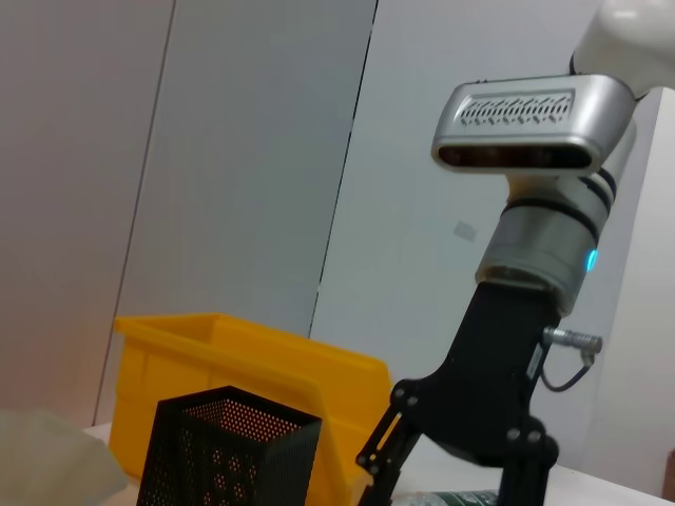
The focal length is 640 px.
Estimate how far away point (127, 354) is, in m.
0.51
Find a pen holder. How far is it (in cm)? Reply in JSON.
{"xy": [227, 454], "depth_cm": 33.0}
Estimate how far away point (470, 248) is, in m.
0.91
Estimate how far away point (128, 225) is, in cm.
59.0
